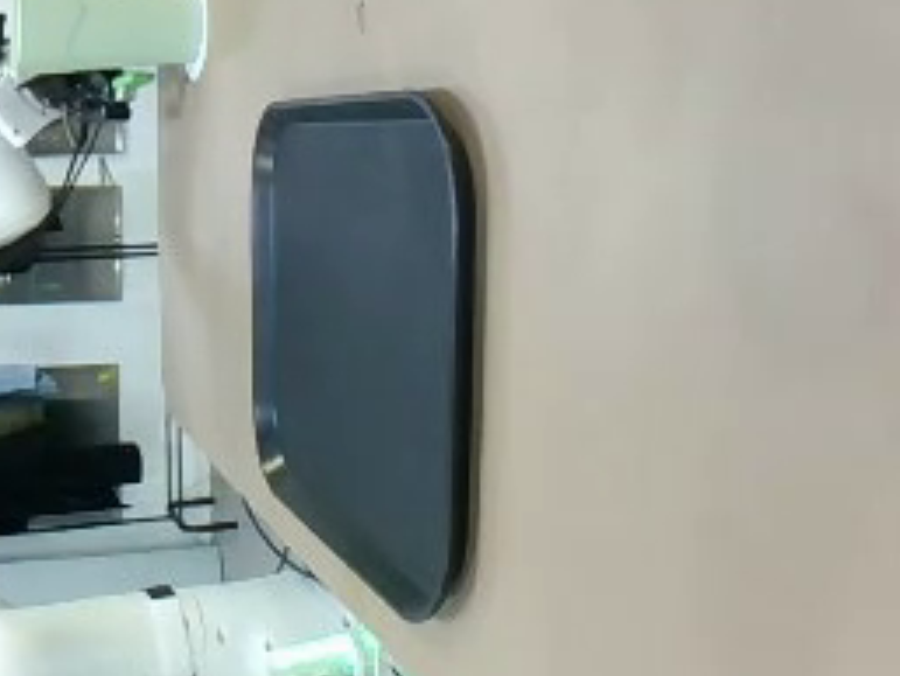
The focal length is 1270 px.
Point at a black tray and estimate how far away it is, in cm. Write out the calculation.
Position in the image: (365, 201)
Opposite edges: (364, 99), (364, 576)
Span in the image = 576 - 99 = 477 px
Real span ~ 26.1 cm
Depth = focal length * real span / span in the image = 1270 * 26.1 / 477 = 69.5 cm
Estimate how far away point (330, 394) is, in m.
0.77
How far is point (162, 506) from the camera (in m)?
4.64
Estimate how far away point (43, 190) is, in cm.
126.7
